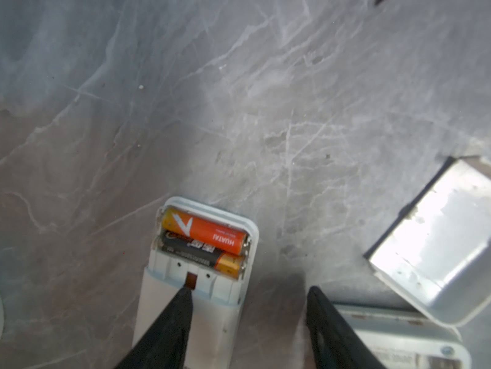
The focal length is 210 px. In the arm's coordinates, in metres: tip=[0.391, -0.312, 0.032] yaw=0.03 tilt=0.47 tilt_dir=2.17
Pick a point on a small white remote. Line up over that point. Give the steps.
Small white remote: at (215, 319)
Going straight down, the gripper lands at: (256, 282)
Offset right in the image: about -0.015 m
Offset up in the image: about -0.009 m
Image right, in the arm's axes = (cos(yaw), sin(yaw)) = (cos(0.03), sin(0.03)) = (1.000, 0.030)
Image up, in the arm's axes = (-sin(yaw), cos(yaw)) = (-0.030, 1.000)
Move = offset right * image right + offset up * image up = -0.015 * (1.000, 0.030) + (-0.009) * (-0.030, 1.000) = (-0.015, -0.009) m
Target = tip + move = (0.391, -0.312) + (-0.015, -0.009) = (0.376, -0.321) m
Distance to move = sqrt((-0.015)^2 + (-0.009)^2) = 0.017 m
Lined up before the move (within 0.02 m)? 0.017 < 0.02, so yes
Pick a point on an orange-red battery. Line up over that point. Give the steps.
Orange-red battery: at (209, 231)
Going straight down, the gripper lands at: (256, 282)
Offset right in the image: about -0.021 m
Offset up in the image: about 0.027 m
Image right, in the arm's axes = (cos(yaw), sin(yaw)) = (cos(0.03), sin(0.03)) = (1.000, 0.030)
Image up, in the arm's axes = (-sin(yaw), cos(yaw)) = (-0.030, 1.000)
Move = offset right * image right + offset up * image up = -0.021 * (1.000, 0.030) + 0.027 * (-0.030, 1.000) = (-0.022, 0.026) m
Target = tip + move = (0.391, -0.312) + (-0.022, 0.026) = (0.369, -0.286) m
Distance to move = sqrt((-0.022)^2 + 0.026^2) = 0.034 m
Lined up before the move (within 0.02 m)? 0.034 >= 0.02, so no
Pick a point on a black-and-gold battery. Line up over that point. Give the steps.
Black-and-gold battery: at (199, 252)
Going straight down, the gripper lands at: (256, 282)
Offset right in the image: about -0.025 m
Offset up in the image: about 0.018 m
Image right, in the arm's axes = (cos(yaw), sin(yaw)) = (cos(0.03), sin(0.03)) = (1.000, 0.030)
Image up, in the arm's axes = (-sin(yaw), cos(yaw)) = (-0.030, 1.000)
Move = offset right * image right + offset up * image up = -0.025 * (1.000, 0.030) + 0.018 * (-0.030, 1.000) = (-0.026, 0.017) m
Target = tip + move = (0.391, -0.312) + (-0.026, 0.017) = (0.365, -0.295) m
Distance to move = sqrt((-0.026)^2 + 0.017^2) = 0.031 m
Lined up before the move (within 0.02 m)? 0.031 >= 0.02, so no
